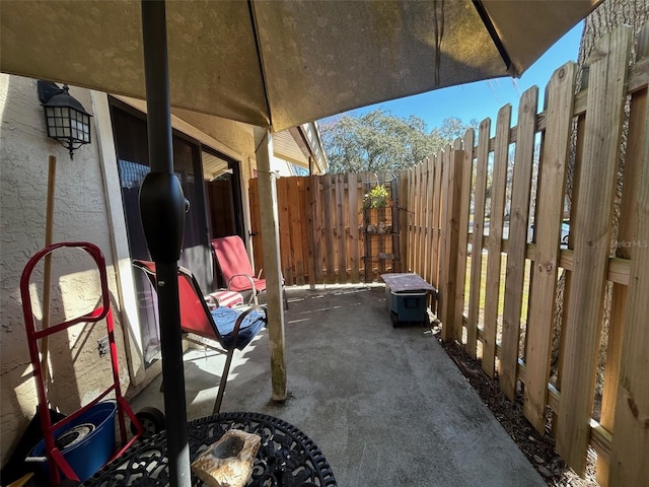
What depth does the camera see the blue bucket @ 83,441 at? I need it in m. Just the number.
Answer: 1.354
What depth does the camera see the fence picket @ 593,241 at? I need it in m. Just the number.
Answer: 1.327
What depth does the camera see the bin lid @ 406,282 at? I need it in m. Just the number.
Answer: 2.839
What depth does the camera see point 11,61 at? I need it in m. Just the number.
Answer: 1.127
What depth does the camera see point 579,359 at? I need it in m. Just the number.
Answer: 1.382
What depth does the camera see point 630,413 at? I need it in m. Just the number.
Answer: 1.217
